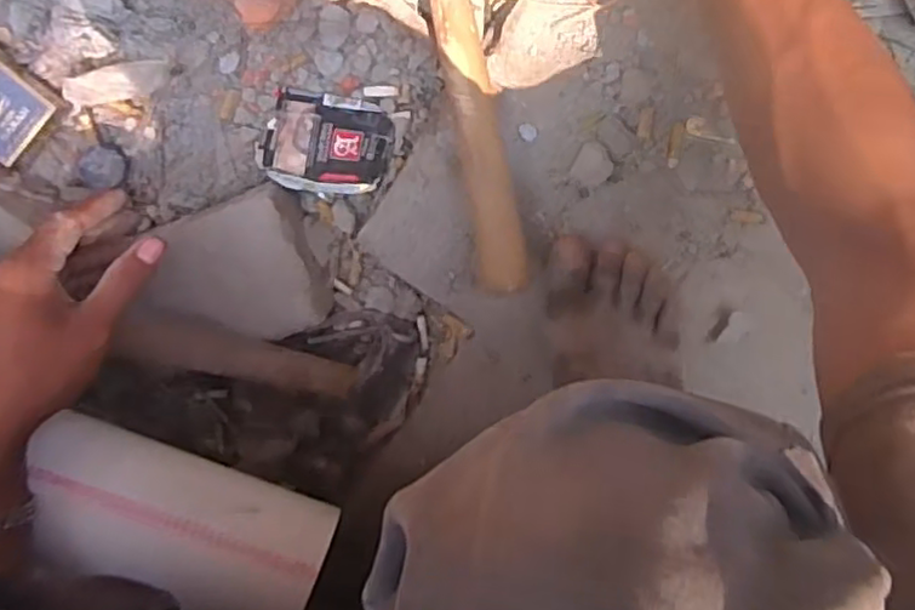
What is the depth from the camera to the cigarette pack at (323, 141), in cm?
58.0
